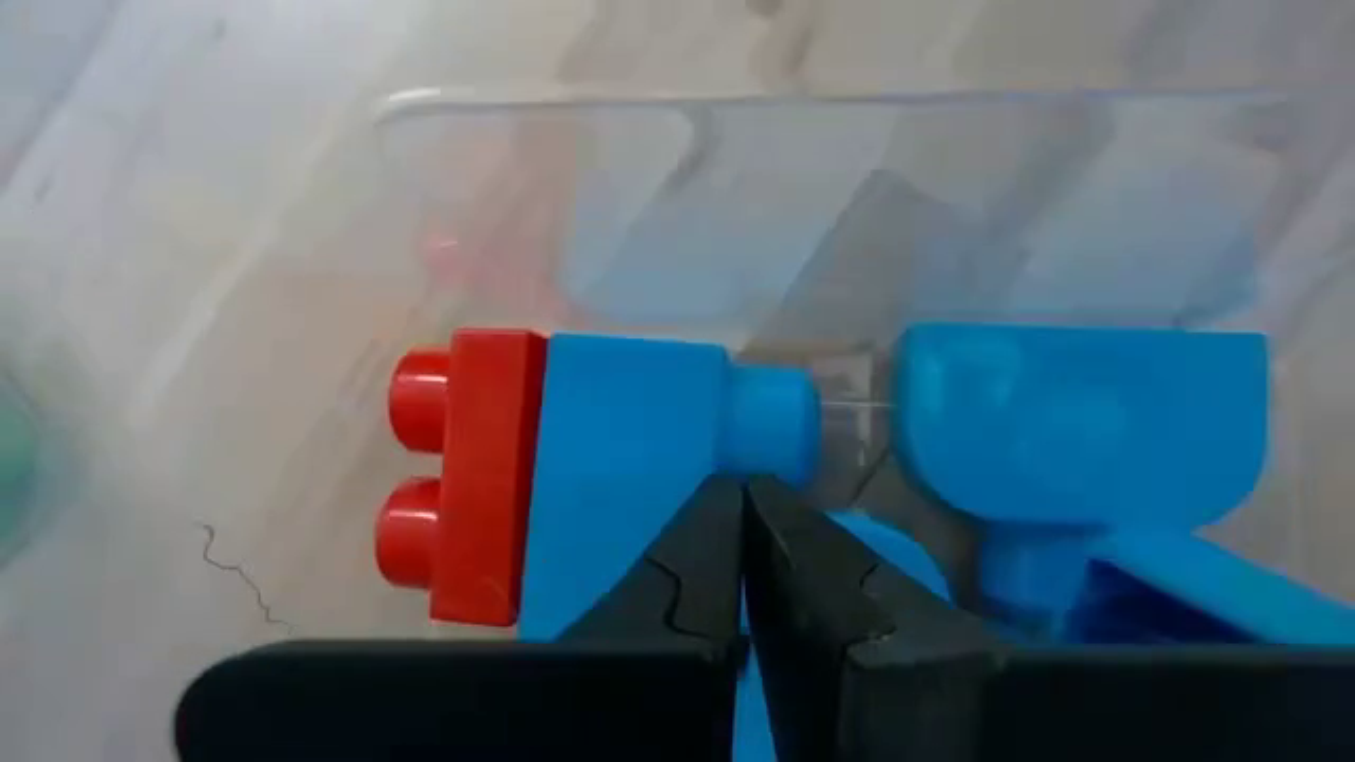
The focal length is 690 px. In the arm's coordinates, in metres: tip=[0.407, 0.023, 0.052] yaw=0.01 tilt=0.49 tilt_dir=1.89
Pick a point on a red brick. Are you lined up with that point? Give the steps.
Red brick: at (475, 498)
Spot straight below the gripper: (763, 493)
Gap right in the image ≈ -0.055 m
Gap up in the image ≈ 0.001 m
Image right, in the arm's axes = (cos(yaw), sin(yaw)) = (cos(0.01), sin(0.01)) = (1.000, 0.010)
Image up, in the arm's axes = (-sin(yaw), cos(yaw)) = (-0.010, 1.000)
Move = gap right × image right + gap up × image up = -0.055 × (1.000, 0.010) + 0.001 × (-0.010, 1.000) = (-0.055, 0.000) m
Target = tip + move = (0.407, 0.023) + (-0.055, 0.000) = (0.352, 0.023) m
Distance to move = √((-0.055)² + 0.000²) = 0.055 m
Lined up (within 0.02 m)? 0.055 ≥ 0.02, so no
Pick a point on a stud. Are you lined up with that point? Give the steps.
Stud: at (773, 413)
Spot straight below the gripper: (763, 493)
Gap right in the image ≈ 0.004 m
Gap up in the image ≈ 0.017 m
Image right, in the arm's axes = (cos(yaw), sin(yaw)) = (cos(0.01), sin(0.01)) = (1.000, 0.010)
Image up, in the arm's axes = (-sin(yaw), cos(yaw)) = (-0.010, 1.000)
Move = gap right × image right + gap up × image up = 0.004 × (1.000, 0.010) + 0.017 × (-0.010, 1.000) = (0.004, 0.017) m
Target = tip + move = (0.407, 0.023) + (0.004, 0.017) = (0.411, 0.040) m
Distance to move = √(0.004² + 0.017²) = 0.017 m
Lined up (within 0.02 m)? 0.017 < 0.02, so yes
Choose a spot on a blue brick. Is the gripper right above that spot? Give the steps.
Blue brick: at (627, 475)
Spot straight below the gripper: (763, 493)
Gap right in the image ≈ -0.023 m
Gap up in the image ≈ 0.005 m
Image right, in the arm's axes = (cos(yaw), sin(yaw)) = (cos(0.01), sin(0.01)) = (1.000, 0.010)
Image up, in the arm's axes = (-sin(yaw), cos(yaw)) = (-0.010, 1.000)
Move = gap right × image right + gap up × image up = -0.023 × (1.000, 0.010) + 0.005 × (-0.010, 1.000) = (-0.023, 0.005) m
Target = tip + move = (0.407, 0.023) + (-0.023, 0.005) = (0.384, 0.028) m
Distance to move = √((-0.023)² + 0.005²) = 0.024 m
Lined up (within 0.02 m)? 0.024 ≥ 0.02, so no
